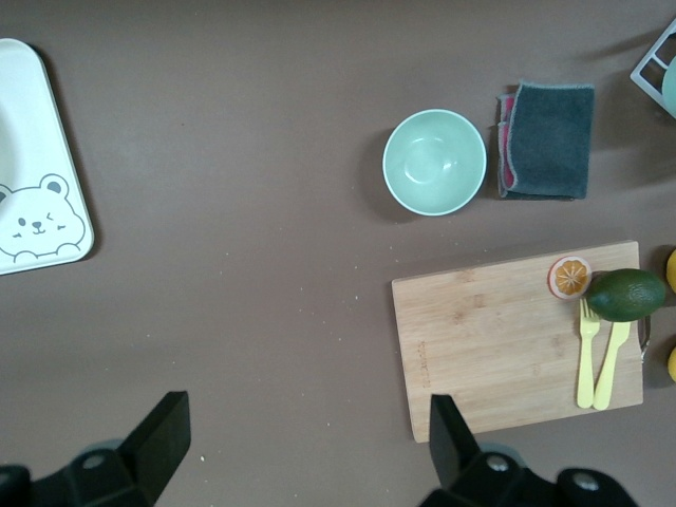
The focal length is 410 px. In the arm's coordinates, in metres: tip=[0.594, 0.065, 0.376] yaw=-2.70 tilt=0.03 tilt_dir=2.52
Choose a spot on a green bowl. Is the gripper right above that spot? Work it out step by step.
Green bowl: pixel (435, 150)
Going straight down, the gripper lands at: (324, 259)
Offset right in the picture ≈ 0.139 m
Offset up in the picture ≈ 0.137 m
Picture right, in the arm's axes = (cos(yaw), sin(yaw)) = (cos(-2.70), sin(-2.70)) = (-0.904, -0.427)
Picture up, in the arm's axes = (-sin(yaw), cos(yaw)) = (0.427, -0.904)
Move = offset right × picture right + offset up × picture up = 0.139 × (-0.904, -0.427) + 0.137 × (0.427, -0.904) = (-0.067, -0.183) m
New position = tip + move = (0.594, 0.065) + (-0.067, -0.183) = (0.527, -0.118) m
Distance to move = √((-0.067)² + (-0.183)²) = 0.195 m
Lined up (within 0.02 m)? 0.195 ≥ 0.02, so no
